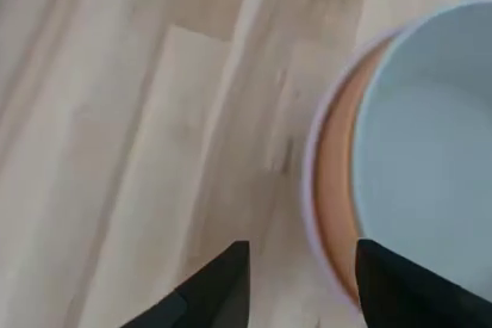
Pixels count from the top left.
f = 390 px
Input: how much left or right till im lined up with the grey bowl near 478,160
No need to be exact. Spell it out.
Output: Thirteen centimetres to the right
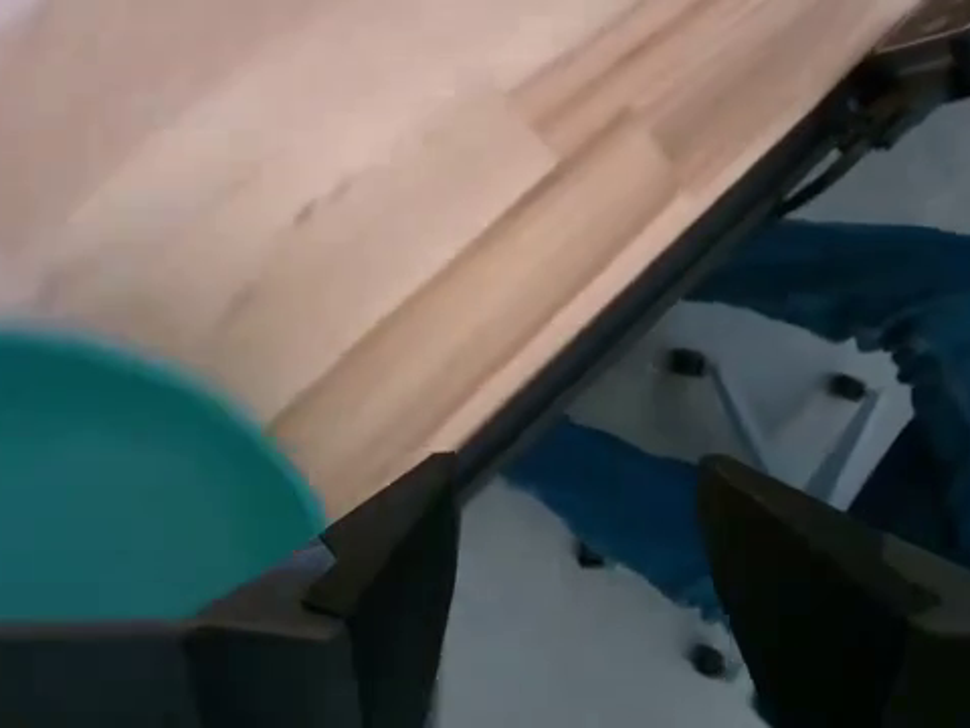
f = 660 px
Input: how much left or right till im lined up with the teal bowl near 55,476
No need to be exact. Spell it out.
Output: Sixteen centimetres to the left
